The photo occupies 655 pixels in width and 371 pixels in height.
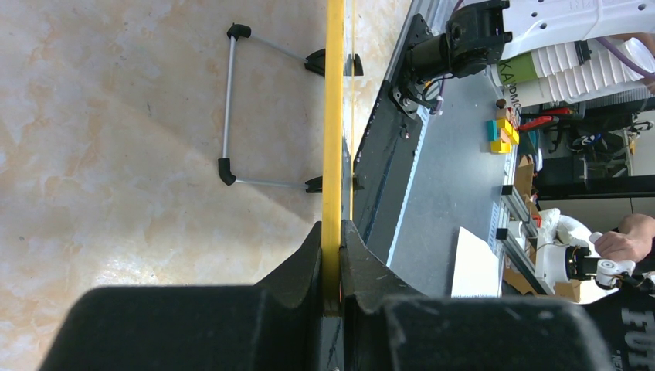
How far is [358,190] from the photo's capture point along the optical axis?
0.42 m

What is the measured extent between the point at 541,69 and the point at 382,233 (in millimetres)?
641

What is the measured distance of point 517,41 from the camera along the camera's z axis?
44.0cm

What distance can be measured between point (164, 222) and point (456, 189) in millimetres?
550

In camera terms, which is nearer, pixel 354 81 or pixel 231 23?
pixel 231 23

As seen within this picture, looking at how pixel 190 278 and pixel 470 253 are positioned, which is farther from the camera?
pixel 470 253

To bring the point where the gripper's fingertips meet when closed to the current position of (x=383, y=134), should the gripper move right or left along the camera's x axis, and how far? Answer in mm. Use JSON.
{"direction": "right", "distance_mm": 75}

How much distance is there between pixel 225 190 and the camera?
1.011 feet

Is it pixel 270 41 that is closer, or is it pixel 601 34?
pixel 270 41

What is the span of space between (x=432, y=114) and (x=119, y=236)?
0.53m

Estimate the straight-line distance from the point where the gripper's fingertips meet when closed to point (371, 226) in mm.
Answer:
314

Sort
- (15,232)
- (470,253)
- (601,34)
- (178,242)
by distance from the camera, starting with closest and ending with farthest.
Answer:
1. (15,232)
2. (178,242)
3. (601,34)
4. (470,253)

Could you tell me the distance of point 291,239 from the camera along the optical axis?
360mm

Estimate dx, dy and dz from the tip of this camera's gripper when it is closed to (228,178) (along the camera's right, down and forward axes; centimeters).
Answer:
(-9.6, -2.6, 15.6)

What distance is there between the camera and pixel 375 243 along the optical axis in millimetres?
460

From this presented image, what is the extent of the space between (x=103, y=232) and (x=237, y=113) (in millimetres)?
153

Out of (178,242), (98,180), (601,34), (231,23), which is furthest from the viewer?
(601,34)

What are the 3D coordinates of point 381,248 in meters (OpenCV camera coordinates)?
(0.069, 0.088, 0.468)

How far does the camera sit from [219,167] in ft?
0.99

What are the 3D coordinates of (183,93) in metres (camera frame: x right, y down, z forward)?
(-0.129, -0.079, 0.286)

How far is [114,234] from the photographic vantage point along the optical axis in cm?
24.2

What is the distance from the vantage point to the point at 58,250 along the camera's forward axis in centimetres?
21.8

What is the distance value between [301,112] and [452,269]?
42.5 cm

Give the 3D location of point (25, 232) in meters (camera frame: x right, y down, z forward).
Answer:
(-0.194, 0.029, 0.208)

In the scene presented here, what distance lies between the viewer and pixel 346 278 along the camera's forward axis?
87mm

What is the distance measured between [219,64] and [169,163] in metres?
0.11

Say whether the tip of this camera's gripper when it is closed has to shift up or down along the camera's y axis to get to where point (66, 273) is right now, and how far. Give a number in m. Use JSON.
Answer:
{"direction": "down", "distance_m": 0.039}
